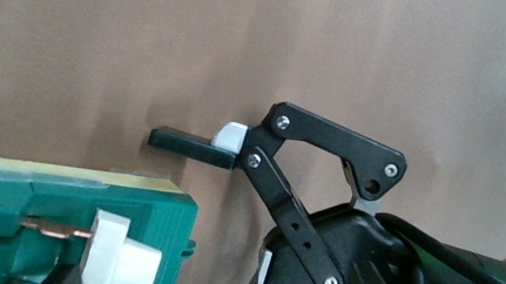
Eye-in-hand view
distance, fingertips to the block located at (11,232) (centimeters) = 7.0
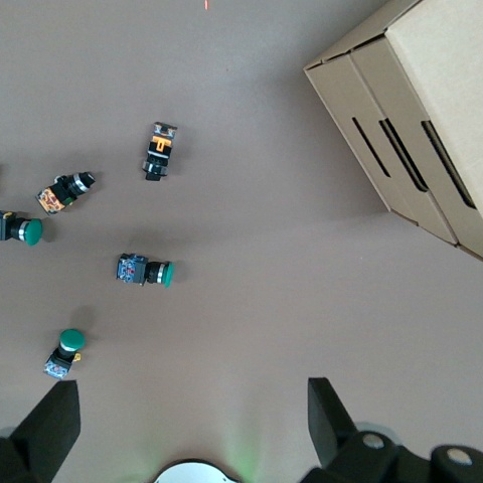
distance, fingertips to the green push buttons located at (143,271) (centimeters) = 41.2
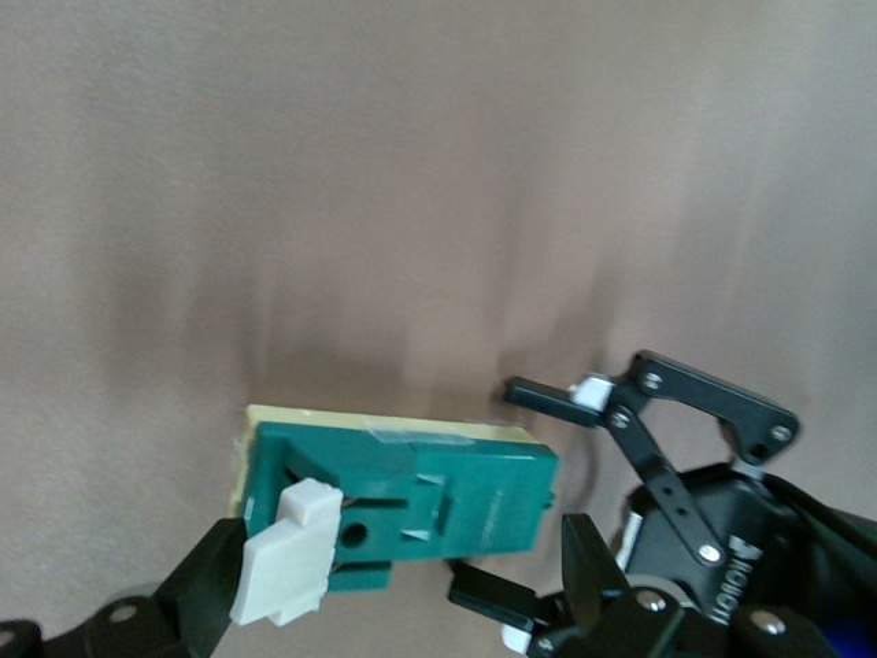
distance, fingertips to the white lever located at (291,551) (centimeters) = 3.8
